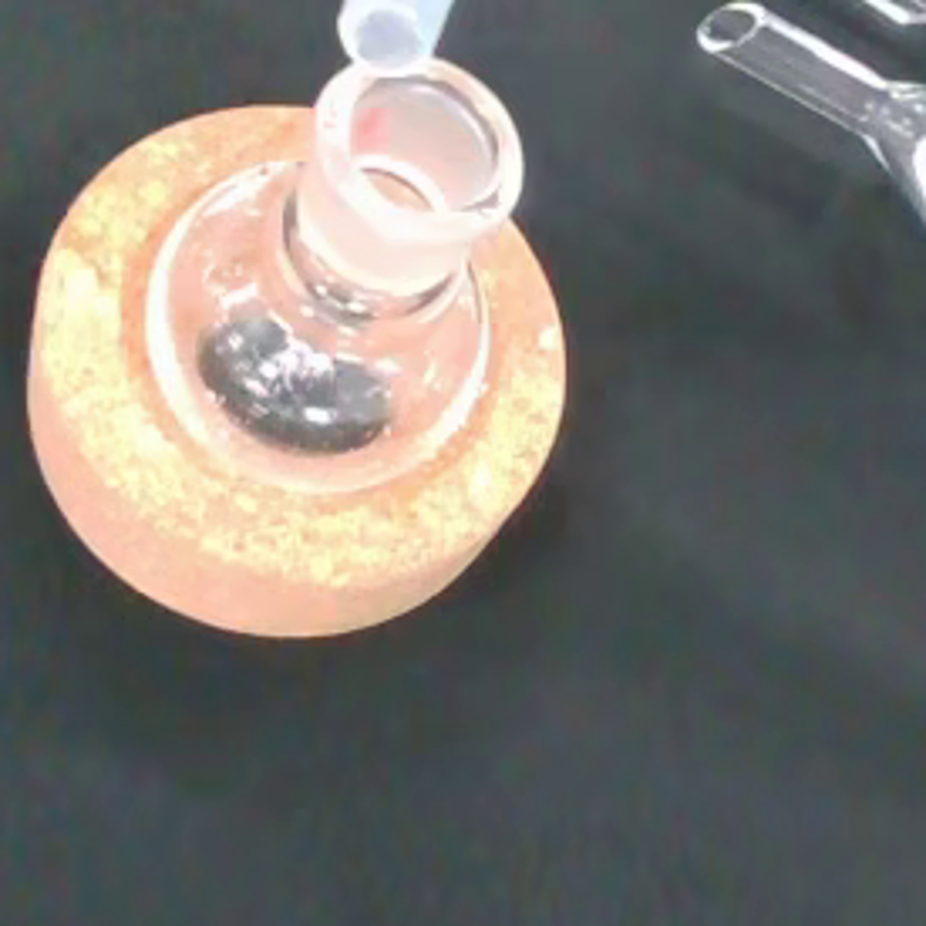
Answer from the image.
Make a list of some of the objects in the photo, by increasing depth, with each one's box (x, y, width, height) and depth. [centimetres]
glass flask: [145, 61, 377, 431]; 28.2 cm
black round object: [199, 317, 192, 138]; 29.7 cm

